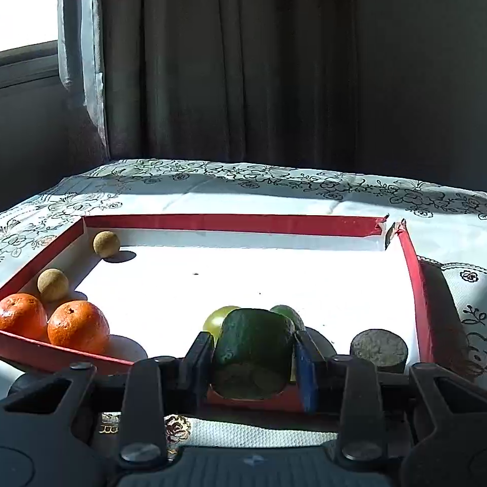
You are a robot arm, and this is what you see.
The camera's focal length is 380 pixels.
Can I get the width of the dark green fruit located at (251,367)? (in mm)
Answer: 25 millimetres
